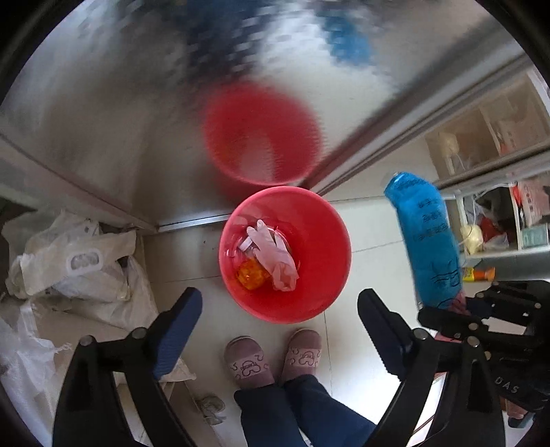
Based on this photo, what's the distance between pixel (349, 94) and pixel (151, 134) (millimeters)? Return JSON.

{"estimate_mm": 141}

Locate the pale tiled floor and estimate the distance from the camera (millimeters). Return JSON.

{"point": [371, 240], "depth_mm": 625}

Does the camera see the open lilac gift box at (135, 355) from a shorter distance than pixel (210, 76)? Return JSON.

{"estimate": null}

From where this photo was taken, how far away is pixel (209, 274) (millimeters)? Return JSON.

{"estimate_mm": 492}

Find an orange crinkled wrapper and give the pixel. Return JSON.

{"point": [249, 273]}

